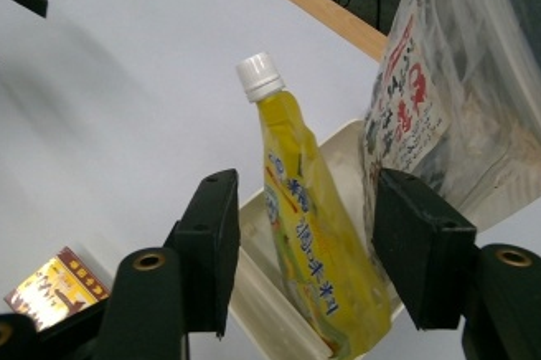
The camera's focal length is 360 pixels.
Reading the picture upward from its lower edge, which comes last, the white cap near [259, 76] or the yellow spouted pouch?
The white cap
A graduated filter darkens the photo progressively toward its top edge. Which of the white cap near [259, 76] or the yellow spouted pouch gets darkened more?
The white cap
